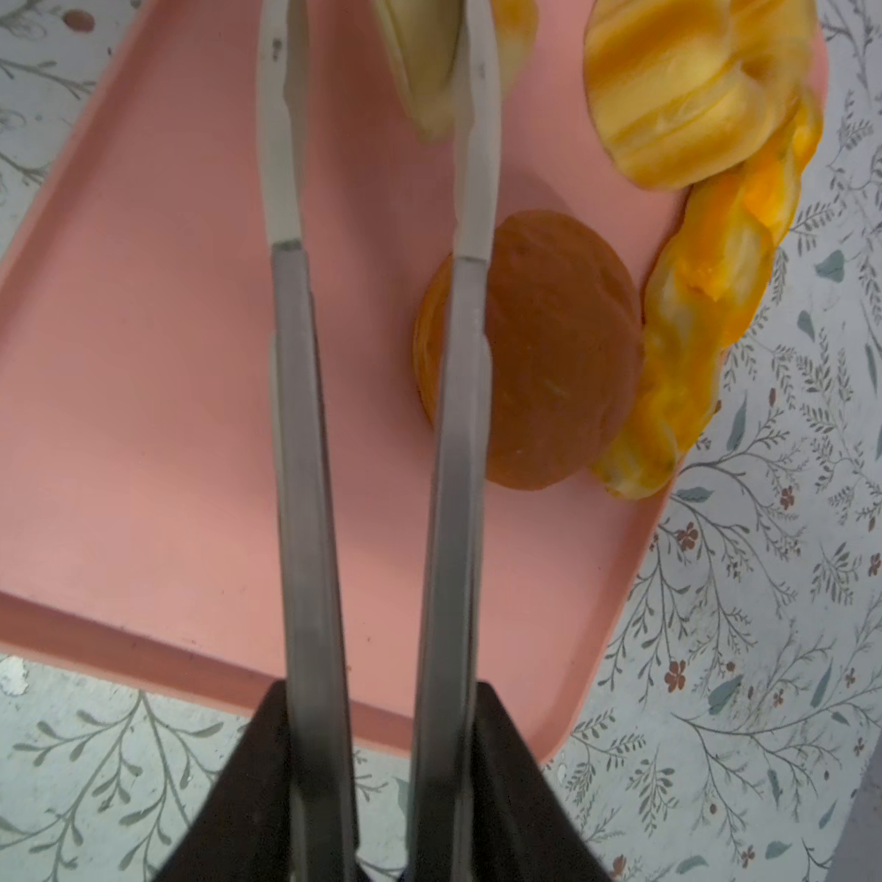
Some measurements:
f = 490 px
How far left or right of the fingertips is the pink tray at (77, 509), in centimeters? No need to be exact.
Left by 9 cm
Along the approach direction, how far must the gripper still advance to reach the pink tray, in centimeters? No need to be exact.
About 7 cm
